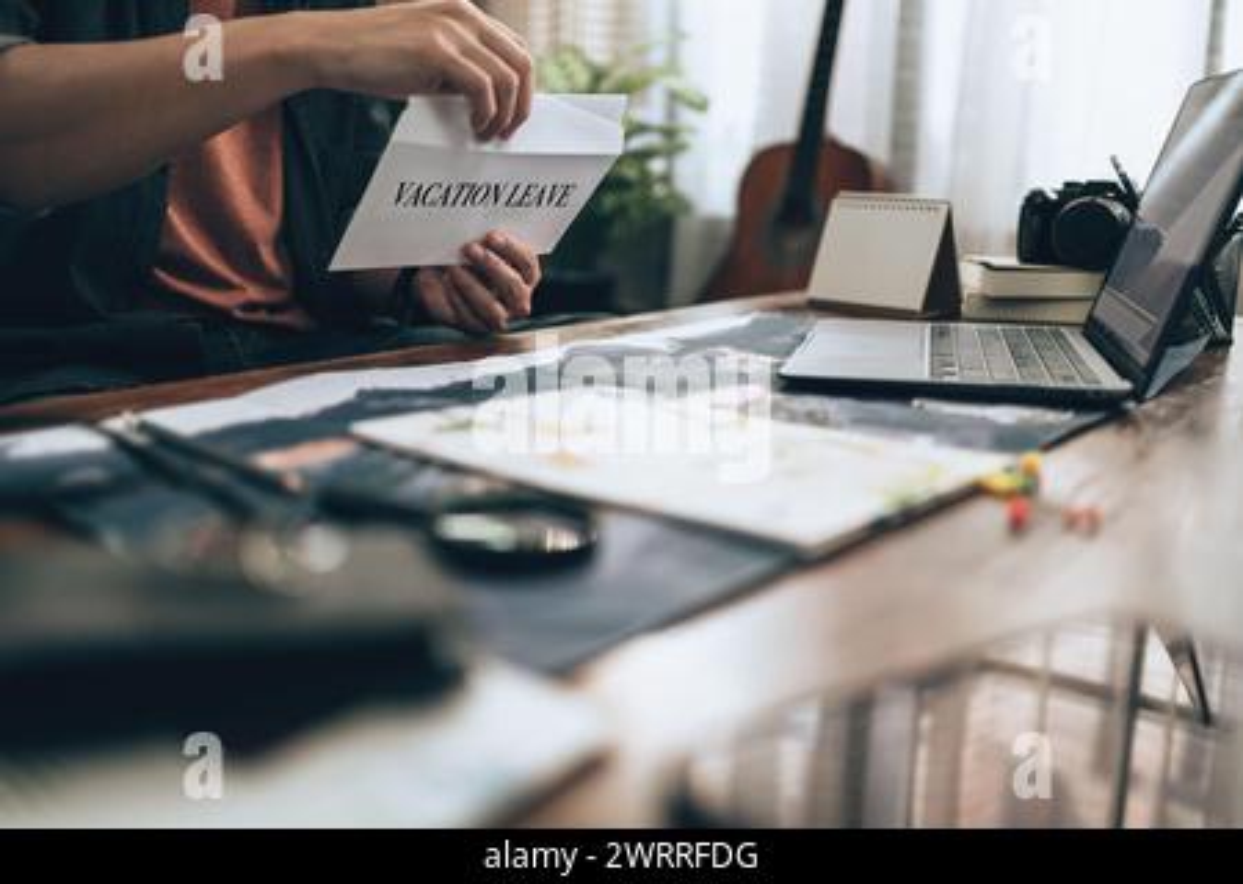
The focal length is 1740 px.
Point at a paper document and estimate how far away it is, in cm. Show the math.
Pixel: (697, 462)
Edge pixels: (354, 429), (1001, 468)
Apparent size = sqrt((1001 - 354)**2 + (468 - 429)**2) = 648 px
Actual size ~ 32.4 cm
Distance from the camera = focal length * actual size / apparent size = 1740 * 32.4 / 648 = 87.0 cm
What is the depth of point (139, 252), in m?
1.324
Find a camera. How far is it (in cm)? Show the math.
Pixel: (1075, 225)
Edge pixels: (1020, 241), (1136, 208)
Apparent size = sqrt((1136 - 1020)**2 + (241 - 208)**2) = 121 px
Actual size ~ 9.8 cm
Distance from the camera = focal length * actual size / apparent size = 1740 * 9.8 / 121 = 140.9 cm
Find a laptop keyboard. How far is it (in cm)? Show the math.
Pixel: (1009, 357)
Edge pixels: (932, 349), (1097, 377)
Apparent size = sqrt((1097 - 932)**2 + (377 - 349)**2) = 167 px
Actual size ~ 11.4 cm
Distance from the camera = focal length * actual size / apparent size = 1740 * 11.4 / 167 = 118.8 cm
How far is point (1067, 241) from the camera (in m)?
1.420
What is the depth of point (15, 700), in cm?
62.5
